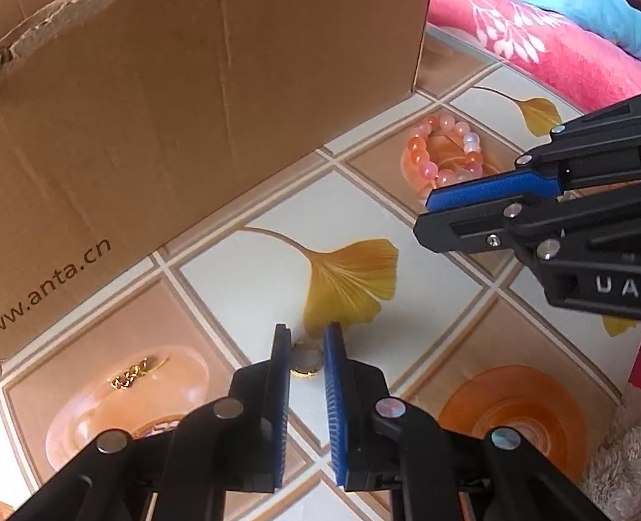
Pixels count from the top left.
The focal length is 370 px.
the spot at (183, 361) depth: 12.8 cm
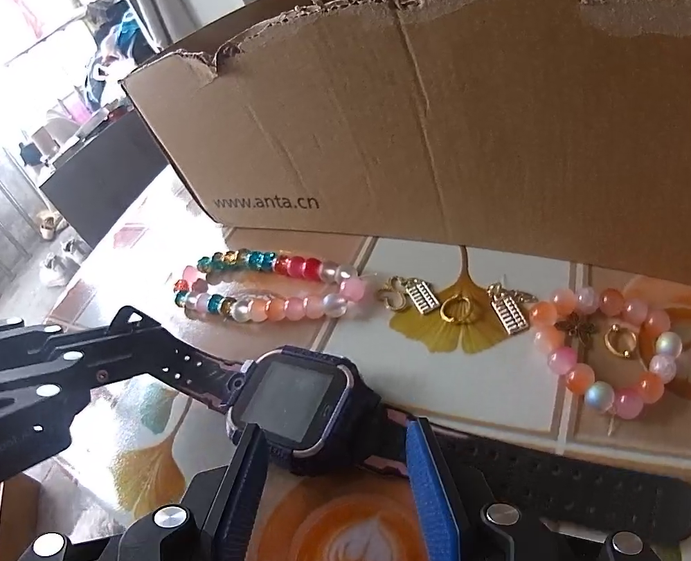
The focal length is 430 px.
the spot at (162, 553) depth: 6.0 cm
